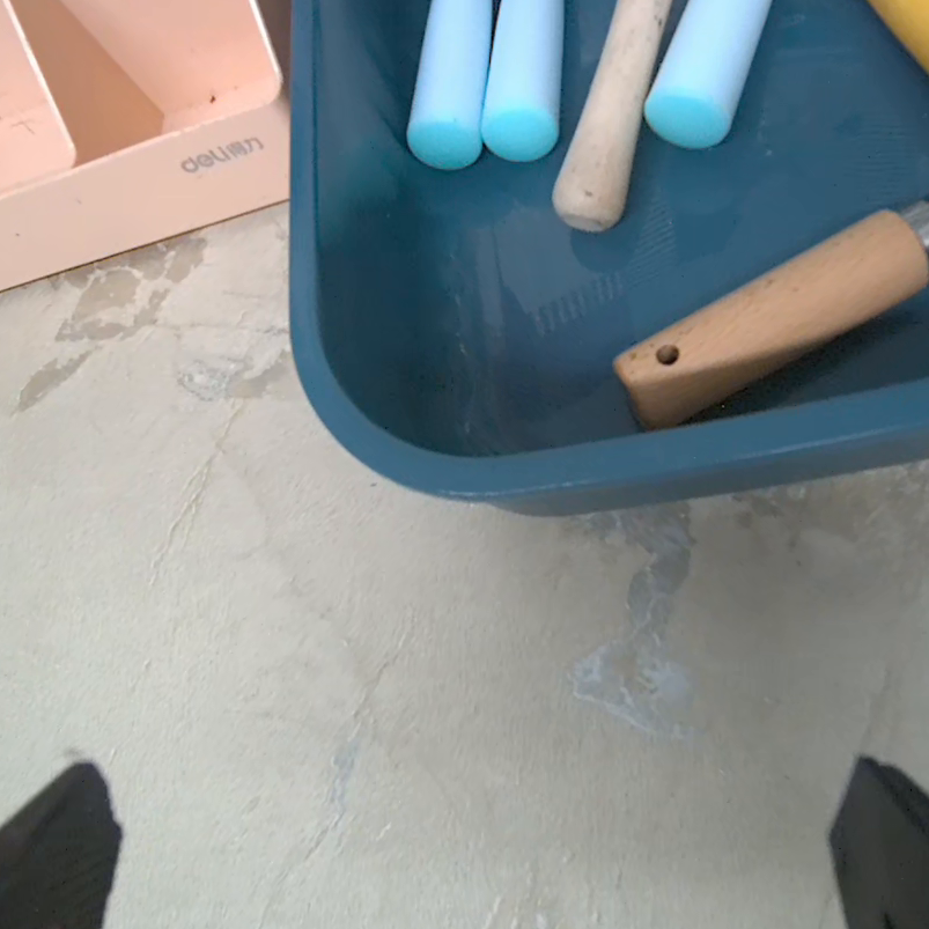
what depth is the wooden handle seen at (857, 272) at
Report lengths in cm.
19.6
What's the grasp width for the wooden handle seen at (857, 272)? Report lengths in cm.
2.2
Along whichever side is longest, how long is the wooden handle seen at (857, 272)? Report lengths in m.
0.080
